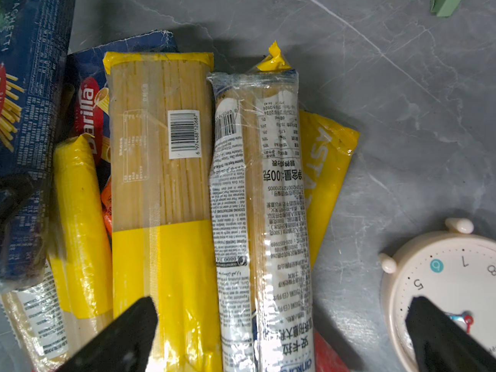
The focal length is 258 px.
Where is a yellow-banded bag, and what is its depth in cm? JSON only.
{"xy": [158, 179], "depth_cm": 19.5}
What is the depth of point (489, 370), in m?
0.062
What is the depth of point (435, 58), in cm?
26.1
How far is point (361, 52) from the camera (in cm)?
27.7
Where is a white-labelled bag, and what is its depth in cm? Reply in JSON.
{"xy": [254, 200], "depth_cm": 19.5}
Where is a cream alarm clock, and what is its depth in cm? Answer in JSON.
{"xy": [472, 299], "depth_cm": 20.6}
